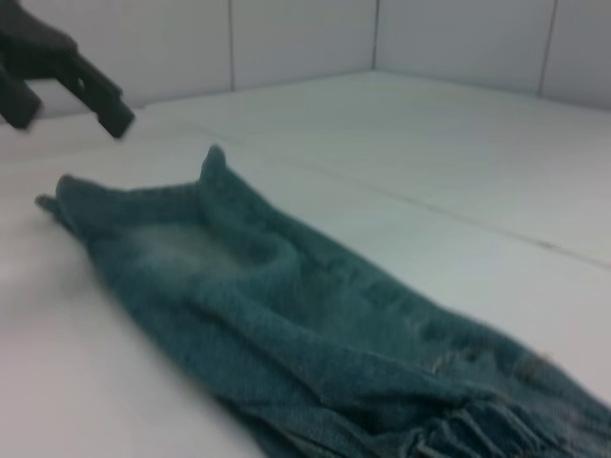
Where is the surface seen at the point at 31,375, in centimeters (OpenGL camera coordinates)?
(-15.4, -8.0, -32.1)

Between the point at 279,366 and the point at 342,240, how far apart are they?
0.193 m

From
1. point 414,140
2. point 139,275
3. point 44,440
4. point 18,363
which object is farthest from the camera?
point 414,140

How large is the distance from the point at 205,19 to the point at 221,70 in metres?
0.090

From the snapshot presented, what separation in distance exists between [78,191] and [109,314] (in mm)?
145

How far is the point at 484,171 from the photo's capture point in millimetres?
671

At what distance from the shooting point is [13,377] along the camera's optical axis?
12.62 inches

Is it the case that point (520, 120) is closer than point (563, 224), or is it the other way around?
point (563, 224)

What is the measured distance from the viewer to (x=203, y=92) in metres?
1.036

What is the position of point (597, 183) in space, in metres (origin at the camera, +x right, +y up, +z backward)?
(0.311, 0.052, -0.637)

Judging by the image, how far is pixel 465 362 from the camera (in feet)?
1.038

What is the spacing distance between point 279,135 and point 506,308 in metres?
0.508

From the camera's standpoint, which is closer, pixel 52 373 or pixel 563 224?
pixel 52 373

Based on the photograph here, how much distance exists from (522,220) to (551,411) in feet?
0.912

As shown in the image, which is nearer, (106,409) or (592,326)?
(106,409)

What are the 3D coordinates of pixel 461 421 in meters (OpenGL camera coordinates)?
(0.068, -0.086, -0.263)

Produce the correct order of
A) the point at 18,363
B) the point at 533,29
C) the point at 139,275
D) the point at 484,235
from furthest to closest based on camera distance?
the point at 533,29 → the point at 484,235 → the point at 139,275 → the point at 18,363

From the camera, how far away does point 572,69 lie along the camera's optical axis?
39.60 inches

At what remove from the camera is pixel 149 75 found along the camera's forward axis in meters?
0.960

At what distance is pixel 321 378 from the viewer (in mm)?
292

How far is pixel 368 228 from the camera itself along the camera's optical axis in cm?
51.4

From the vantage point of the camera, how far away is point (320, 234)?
0.454 metres

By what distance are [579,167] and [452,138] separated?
176 mm
